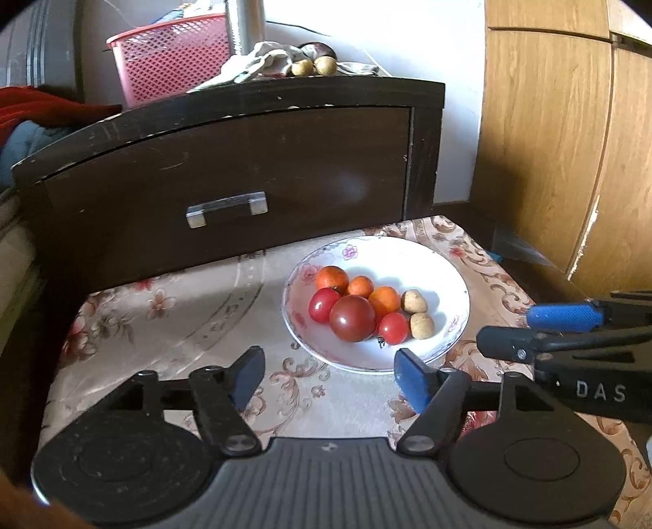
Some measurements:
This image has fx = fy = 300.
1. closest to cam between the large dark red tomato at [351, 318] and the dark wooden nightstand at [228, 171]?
large dark red tomato
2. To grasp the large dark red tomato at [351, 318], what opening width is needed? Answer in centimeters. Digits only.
4.1
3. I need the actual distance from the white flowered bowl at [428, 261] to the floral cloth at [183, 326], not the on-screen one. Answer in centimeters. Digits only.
28.3
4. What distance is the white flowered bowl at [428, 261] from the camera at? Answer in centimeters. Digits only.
32.7
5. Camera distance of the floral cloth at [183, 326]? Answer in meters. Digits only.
0.307
